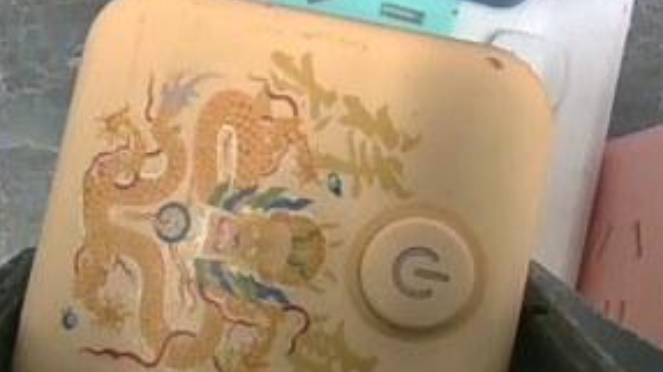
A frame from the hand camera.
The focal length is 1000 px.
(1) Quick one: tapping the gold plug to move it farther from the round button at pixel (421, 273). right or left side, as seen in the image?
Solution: right
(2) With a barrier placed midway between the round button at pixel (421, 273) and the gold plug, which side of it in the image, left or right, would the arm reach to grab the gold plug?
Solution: left
